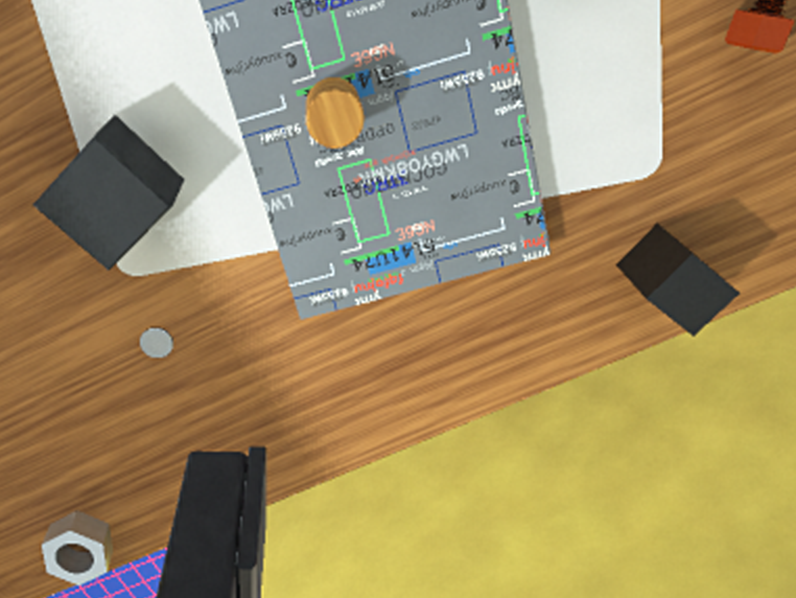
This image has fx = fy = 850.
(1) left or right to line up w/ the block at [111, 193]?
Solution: left
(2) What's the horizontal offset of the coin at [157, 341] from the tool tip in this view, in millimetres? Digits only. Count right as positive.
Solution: -118
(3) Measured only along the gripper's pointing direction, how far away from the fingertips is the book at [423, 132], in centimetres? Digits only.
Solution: 32.5
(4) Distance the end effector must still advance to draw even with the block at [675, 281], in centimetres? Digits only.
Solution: 29.5
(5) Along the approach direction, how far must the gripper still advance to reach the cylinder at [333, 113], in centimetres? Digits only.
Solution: 29.1
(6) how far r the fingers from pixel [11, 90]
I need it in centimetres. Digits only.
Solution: 38.5
